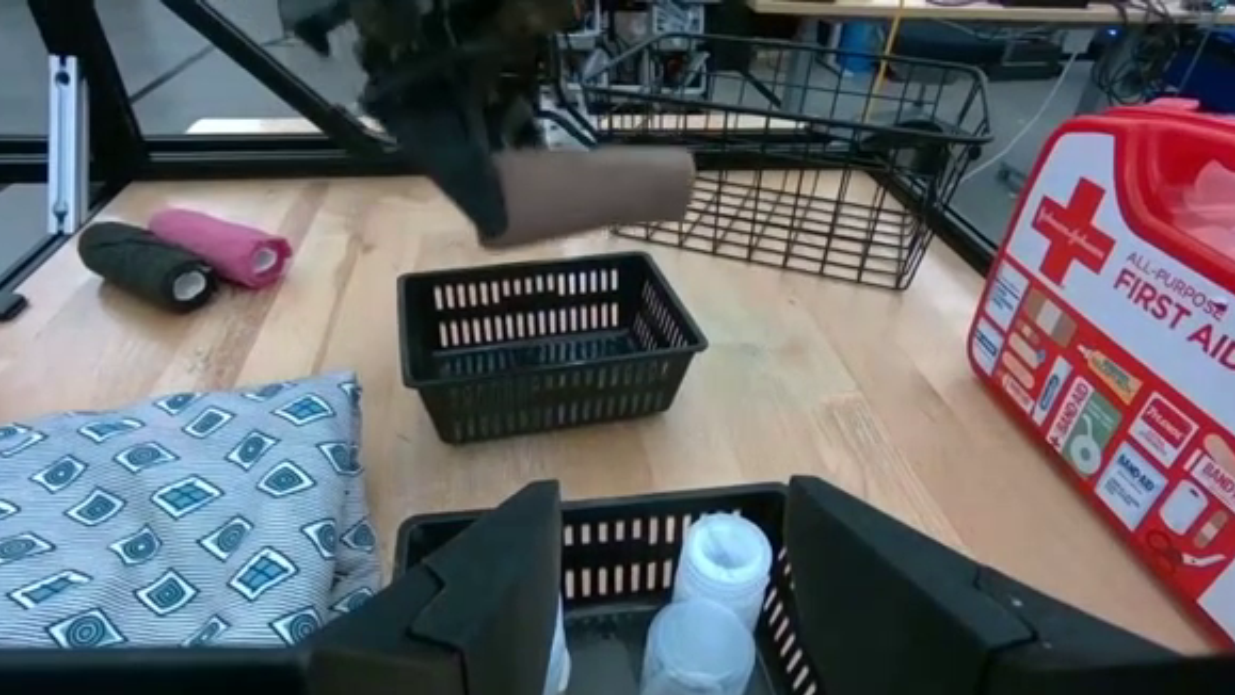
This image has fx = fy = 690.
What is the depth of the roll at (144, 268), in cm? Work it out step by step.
Actual span ≈ 4.1 cm
Edges: (132, 292), (159, 239)
Span in the image = √((159 - 132)² + (292 - 239)²) = 59 px
Distance = focal length × actual span / span in the image = 690 × 4.1 / 59 = 47.9 cm
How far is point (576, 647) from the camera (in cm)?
27.8
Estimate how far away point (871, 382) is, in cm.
42.9
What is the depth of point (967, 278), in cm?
54.6
